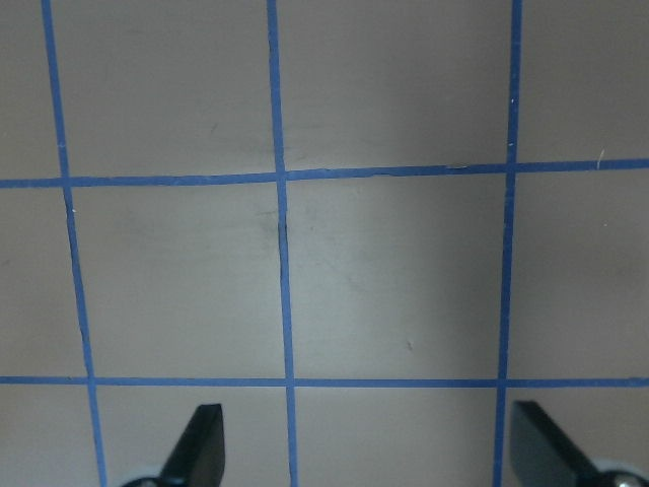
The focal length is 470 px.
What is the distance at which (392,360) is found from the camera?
0.530 metres

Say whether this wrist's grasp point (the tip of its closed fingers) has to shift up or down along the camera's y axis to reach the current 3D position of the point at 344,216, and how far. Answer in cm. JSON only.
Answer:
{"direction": "up", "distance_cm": 8.6}

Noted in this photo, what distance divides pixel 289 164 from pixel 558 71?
28.5 centimetres

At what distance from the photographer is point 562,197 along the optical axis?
19.08 inches

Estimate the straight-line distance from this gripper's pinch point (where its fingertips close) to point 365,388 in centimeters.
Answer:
39.4

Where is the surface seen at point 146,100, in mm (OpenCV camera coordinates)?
(-193, -150, 497)

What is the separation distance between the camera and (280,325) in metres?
0.532

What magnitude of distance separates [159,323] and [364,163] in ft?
0.971

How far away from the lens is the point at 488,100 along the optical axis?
0.473 meters

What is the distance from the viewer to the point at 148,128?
50.2cm

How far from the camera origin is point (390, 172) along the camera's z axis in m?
0.493

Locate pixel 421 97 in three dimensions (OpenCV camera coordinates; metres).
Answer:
(0.094, -0.147, 0.477)

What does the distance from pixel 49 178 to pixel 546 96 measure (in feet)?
1.758

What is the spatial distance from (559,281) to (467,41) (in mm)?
267

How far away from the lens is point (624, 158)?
1.553 ft

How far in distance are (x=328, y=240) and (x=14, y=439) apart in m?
0.472

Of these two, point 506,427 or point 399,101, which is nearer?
point 399,101

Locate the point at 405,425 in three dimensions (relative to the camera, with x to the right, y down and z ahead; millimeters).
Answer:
(88, 212, 543)

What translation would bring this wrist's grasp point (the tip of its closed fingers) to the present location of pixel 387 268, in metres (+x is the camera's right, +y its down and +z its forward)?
(0.052, -0.030, 0.351)

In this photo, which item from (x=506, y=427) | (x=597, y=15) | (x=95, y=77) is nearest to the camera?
(x=597, y=15)

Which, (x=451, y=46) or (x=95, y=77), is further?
(x=95, y=77)

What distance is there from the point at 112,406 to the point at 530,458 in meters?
0.557

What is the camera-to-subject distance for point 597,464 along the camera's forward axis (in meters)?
0.535

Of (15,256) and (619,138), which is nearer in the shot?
(619,138)

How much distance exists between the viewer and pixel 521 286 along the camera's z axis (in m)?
0.504

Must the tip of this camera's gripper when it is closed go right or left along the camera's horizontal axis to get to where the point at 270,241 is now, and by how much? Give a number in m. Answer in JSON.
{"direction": "left", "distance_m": 0.076}

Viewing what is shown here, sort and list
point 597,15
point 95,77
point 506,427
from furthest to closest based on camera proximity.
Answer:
point 506,427 > point 95,77 > point 597,15
